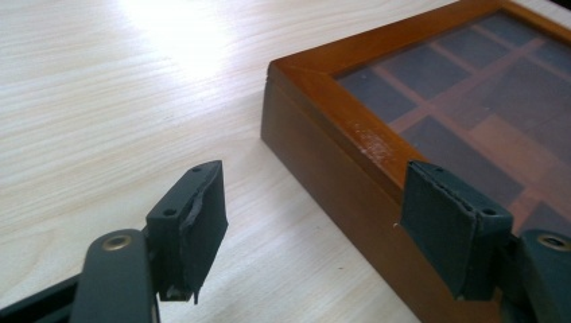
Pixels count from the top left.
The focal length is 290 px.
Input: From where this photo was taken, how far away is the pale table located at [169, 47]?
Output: It's about 0.251 m away.
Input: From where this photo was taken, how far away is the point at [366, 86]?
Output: It's about 0.173 m away.
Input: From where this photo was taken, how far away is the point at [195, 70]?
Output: It's about 0.238 m away.
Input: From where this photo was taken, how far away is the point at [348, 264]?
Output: It's about 0.158 m away.
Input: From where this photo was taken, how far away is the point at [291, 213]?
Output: It's about 0.172 m away.
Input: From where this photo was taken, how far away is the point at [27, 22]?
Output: It's about 0.246 m away.
